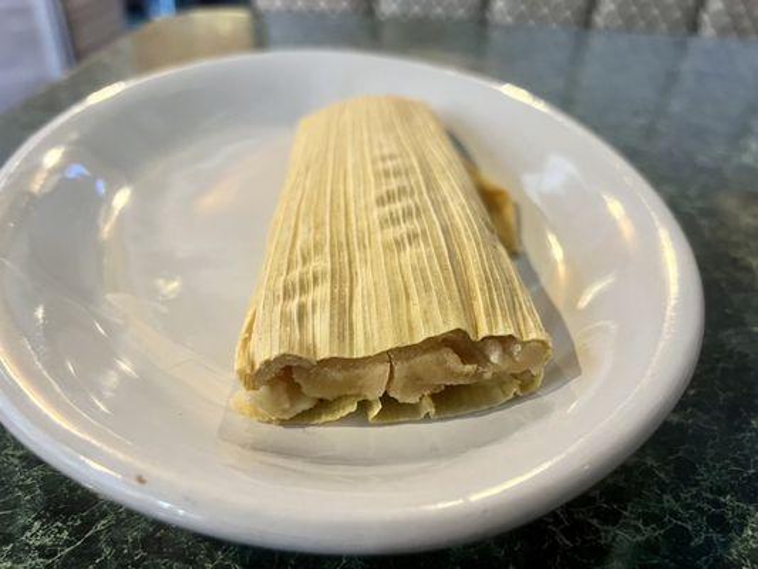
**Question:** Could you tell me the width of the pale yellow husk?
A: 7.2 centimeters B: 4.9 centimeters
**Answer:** A

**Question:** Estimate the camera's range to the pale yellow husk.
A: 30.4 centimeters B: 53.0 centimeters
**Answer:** A

